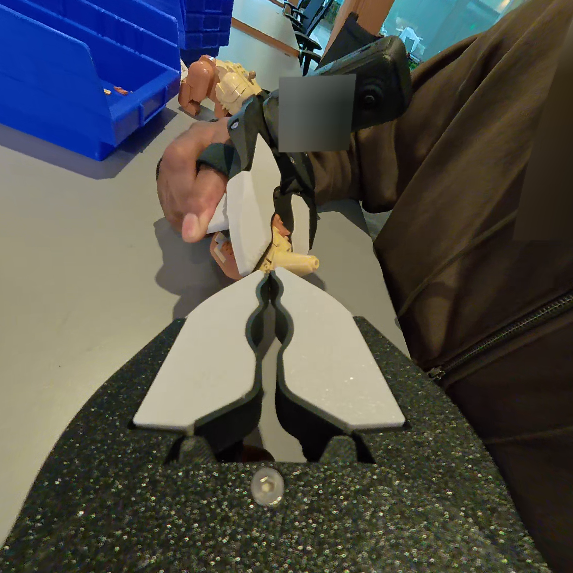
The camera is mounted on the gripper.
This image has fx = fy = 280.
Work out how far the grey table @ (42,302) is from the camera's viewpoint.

About 17.7 centimetres.

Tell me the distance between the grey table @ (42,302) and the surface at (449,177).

Close to 36.6 centimetres.

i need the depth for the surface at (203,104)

It's roughly 47.8 centimetres from the lens.

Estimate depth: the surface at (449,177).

The depth is 29.9 centimetres.

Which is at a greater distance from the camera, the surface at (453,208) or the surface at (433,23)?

The surface at (433,23) lies farther out.

